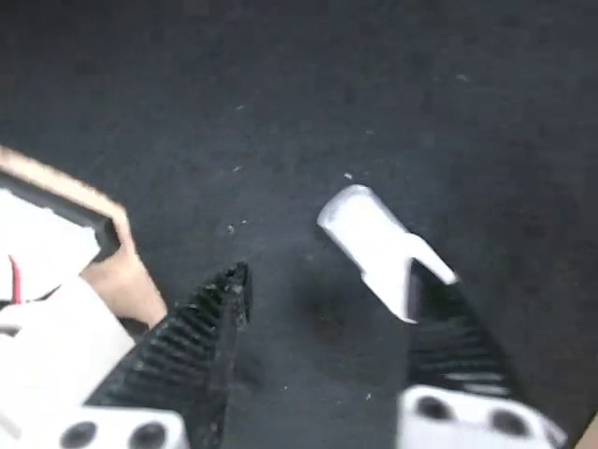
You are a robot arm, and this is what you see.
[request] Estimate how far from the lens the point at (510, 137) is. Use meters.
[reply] 0.124 meters.
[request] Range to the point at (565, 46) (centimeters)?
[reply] 11.1 centimeters.
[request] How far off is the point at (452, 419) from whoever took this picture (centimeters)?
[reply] 7.5 centimeters.
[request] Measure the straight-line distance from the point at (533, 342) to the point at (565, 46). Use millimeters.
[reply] 103 millimeters.
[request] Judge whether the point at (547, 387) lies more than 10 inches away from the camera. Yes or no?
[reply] No.
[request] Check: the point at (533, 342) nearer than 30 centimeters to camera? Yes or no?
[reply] Yes.
